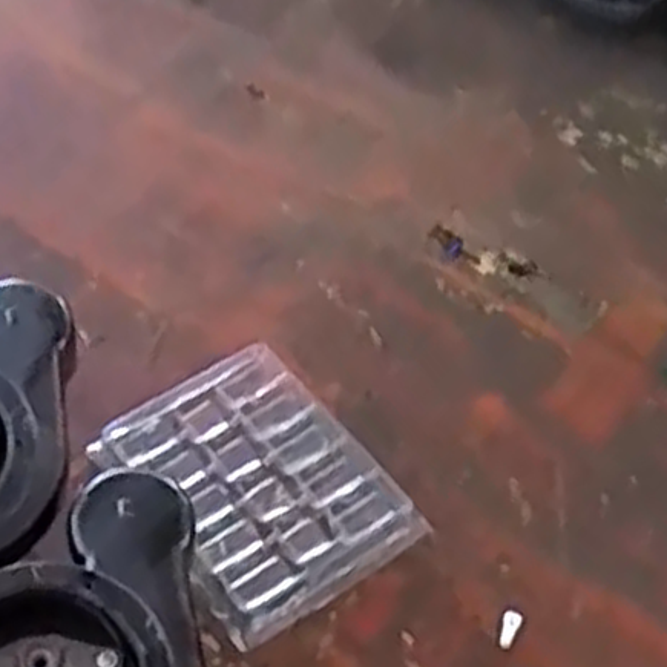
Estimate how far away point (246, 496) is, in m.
0.713
